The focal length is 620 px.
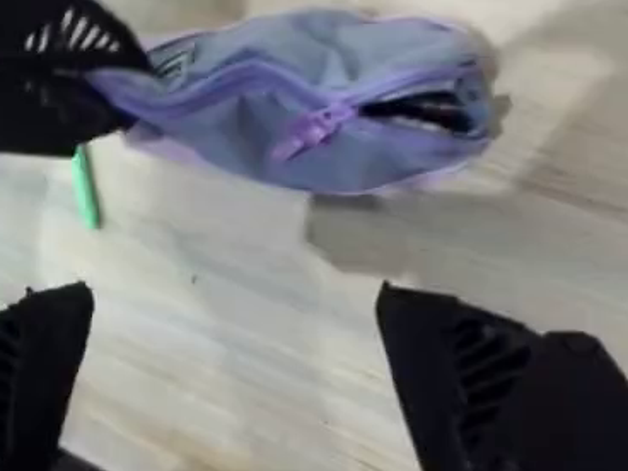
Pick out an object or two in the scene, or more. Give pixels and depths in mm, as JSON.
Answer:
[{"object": "zipper", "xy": [333, 122], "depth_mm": 284}]

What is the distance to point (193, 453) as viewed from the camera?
0.455 metres

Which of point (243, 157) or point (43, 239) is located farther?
point (43, 239)

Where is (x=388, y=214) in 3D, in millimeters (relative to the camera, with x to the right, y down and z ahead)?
(42, -12, 370)

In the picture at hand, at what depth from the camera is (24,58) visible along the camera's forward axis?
0.279 m

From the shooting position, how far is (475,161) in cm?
35.0

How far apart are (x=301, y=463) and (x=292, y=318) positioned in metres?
0.106

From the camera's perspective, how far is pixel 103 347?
0.457m

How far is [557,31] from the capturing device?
1.066 ft

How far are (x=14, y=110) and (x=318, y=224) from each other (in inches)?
7.26

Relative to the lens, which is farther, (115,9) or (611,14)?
(115,9)

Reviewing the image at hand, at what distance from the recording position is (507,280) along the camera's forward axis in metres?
0.360

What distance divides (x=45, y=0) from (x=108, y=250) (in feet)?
0.647

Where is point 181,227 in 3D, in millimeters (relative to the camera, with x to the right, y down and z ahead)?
(-89, -5, 413)

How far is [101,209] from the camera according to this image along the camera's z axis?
0.429 m

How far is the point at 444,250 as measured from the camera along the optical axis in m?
0.366

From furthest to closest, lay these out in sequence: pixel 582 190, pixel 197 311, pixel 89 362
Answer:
1. pixel 89 362
2. pixel 197 311
3. pixel 582 190

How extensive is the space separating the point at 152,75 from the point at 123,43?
2.4 cm
